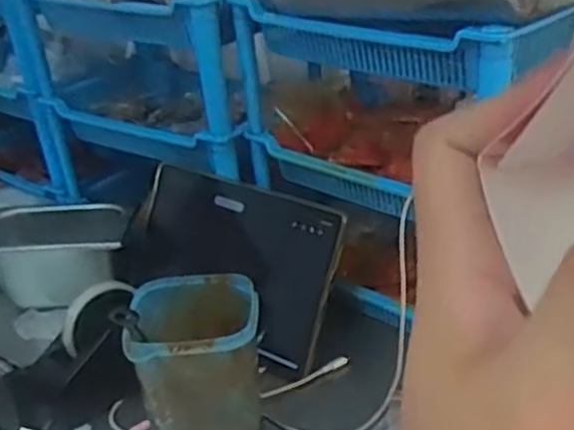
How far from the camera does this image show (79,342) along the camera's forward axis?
68.3 centimetres

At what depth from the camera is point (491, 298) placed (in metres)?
0.18

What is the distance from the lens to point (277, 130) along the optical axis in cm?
78.6

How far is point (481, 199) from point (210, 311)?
1.454 feet

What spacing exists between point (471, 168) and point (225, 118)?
0.60 meters

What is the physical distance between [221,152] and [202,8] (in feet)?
0.48

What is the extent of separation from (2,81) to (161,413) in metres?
0.63

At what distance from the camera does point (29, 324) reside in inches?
31.51

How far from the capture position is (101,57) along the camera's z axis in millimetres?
1049

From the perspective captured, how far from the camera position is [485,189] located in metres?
0.20

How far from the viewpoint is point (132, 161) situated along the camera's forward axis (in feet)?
3.40

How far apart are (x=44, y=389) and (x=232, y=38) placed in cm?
37.2

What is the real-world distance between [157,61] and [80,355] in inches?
17.80

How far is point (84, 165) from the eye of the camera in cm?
99.2

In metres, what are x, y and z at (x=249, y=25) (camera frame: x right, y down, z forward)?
(-0.034, -0.179, 0.733)

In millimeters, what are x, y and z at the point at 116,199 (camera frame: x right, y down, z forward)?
(-229, -18, 1038)

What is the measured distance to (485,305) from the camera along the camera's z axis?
18.2 centimetres

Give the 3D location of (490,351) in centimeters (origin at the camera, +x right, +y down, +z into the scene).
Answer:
(4.9, 3.3, 17.4)
